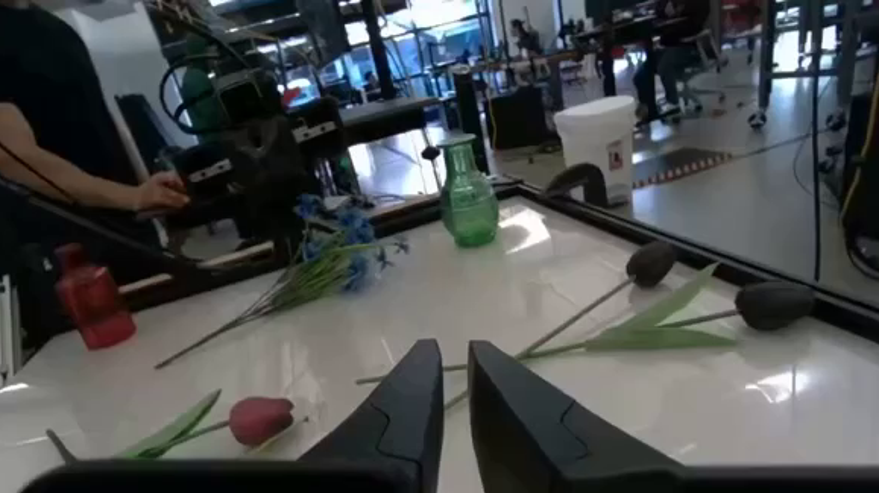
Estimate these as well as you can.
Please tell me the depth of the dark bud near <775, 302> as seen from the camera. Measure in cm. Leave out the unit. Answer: 34
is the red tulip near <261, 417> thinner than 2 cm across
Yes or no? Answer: No
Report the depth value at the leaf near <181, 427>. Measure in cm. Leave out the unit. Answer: 40
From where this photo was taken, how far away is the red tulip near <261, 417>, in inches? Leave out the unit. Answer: 14
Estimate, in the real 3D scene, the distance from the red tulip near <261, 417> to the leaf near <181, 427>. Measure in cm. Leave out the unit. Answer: 9
